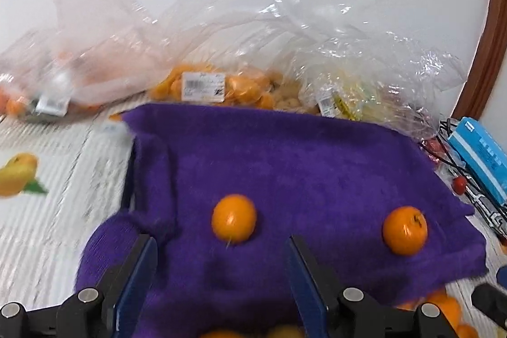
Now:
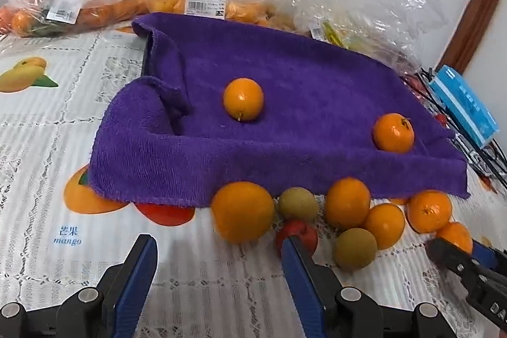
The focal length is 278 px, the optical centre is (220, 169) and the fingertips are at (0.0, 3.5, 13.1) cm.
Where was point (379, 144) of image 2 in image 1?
[390, 245]
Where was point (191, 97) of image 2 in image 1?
[179, 214]
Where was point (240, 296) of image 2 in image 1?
out of view
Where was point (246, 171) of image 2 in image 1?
[231, 311]
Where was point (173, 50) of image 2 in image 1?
[161, 156]
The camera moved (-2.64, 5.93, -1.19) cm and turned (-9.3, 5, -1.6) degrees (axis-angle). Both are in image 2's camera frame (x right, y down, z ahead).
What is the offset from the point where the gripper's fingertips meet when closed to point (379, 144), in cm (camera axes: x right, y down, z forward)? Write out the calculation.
In image 1: (390, 245)
Lens distortion: too large to triangulate
Depth by eye ≈ 23.7 cm
Right of the camera ≈ 15.4 cm
Down from the camera ≈ -2.4 cm
From the fingertips = (right, down, depth) − fingertips = (15.4, -2.4, 23.7) − (0.0, 3.5, 13.1) = (15.4, -5.9, 10.6) cm
If I closed now, would that point be between the fingertips? no
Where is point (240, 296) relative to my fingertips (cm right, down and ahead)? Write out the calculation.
In image 1: out of view, so can't triangulate
Depth by eye ≈ 13.6 cm
Right of the camera ≈ 1.0 cm
Down from the camera ≈ 6.7 cm
From the fingertips = (right, down, depth) − fingertips = (1.0, 6.7, 13.6) − (0.0, 3.5, 13.1) = (1.0, 3.2, 0.5) cm
If I closed now, would that point be between the fingertips? no
